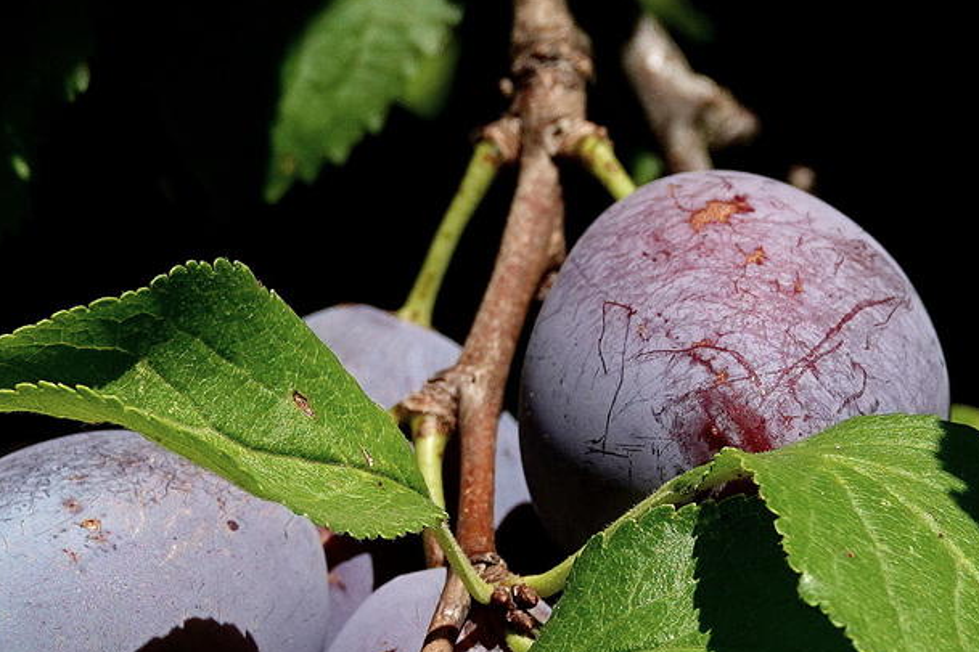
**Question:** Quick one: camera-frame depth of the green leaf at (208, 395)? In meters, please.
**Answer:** 0.155

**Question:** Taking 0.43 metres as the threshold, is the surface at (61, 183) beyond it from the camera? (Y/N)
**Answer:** N

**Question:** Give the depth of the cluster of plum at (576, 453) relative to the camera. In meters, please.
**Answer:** 0.175

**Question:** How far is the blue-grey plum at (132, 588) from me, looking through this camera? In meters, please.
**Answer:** 0.169

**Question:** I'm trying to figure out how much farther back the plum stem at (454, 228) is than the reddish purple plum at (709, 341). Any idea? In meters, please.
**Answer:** 0.047

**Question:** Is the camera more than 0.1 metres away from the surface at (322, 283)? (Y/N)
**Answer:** Y

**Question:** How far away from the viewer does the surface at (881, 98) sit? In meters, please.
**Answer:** 0.209

